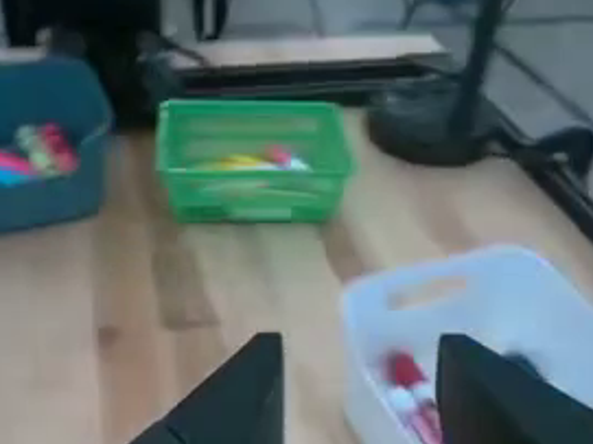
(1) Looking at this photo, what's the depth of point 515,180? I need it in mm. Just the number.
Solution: 659
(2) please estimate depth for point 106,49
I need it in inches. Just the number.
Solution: 25.5
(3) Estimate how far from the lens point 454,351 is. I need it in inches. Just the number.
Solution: 3.9
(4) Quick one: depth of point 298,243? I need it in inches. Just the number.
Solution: 21.9
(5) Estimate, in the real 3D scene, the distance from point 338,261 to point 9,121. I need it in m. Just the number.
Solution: 0.308
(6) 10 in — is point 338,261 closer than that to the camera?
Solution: No
